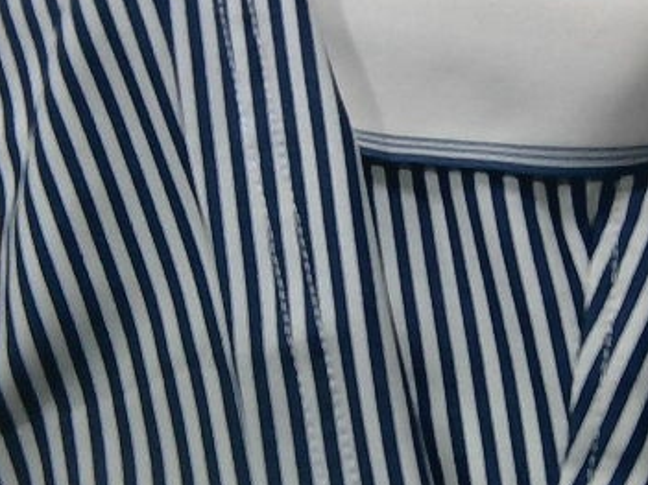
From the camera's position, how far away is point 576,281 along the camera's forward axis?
0.698ft

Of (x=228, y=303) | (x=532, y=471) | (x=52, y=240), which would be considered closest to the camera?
(x=532, y=471)

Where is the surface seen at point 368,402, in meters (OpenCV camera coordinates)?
(0.011, 0.041, 0.216)

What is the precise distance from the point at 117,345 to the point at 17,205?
51 mm

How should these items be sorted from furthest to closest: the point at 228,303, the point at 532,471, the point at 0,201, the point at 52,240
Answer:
the point at 0,201, the point at 52,240, the point at 228,303, the point at 532,471

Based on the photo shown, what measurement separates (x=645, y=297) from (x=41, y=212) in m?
0.166

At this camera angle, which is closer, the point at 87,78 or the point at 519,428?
the point at 519,428

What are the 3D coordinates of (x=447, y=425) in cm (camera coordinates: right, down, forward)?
(3.2, 4.7, 21.6)

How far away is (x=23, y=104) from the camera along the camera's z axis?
0.273 m

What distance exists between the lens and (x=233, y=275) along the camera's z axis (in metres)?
0.228

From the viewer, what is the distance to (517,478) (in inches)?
8.19

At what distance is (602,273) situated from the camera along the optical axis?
0.210 metres

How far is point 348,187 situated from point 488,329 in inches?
2.04

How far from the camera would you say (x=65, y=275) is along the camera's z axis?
24.8 centimetres

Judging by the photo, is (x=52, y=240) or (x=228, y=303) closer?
(x=228, y=303)

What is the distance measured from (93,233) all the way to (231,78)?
0.060 meters

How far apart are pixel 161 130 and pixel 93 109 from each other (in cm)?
2.1

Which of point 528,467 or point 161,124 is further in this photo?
point 161,124

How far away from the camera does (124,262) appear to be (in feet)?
0.822

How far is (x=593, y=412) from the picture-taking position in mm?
204

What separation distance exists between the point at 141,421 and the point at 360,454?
2.68 inches

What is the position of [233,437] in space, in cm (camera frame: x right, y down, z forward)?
(-2.5, 5.4, 23.6)

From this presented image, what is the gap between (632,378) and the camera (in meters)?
0.201
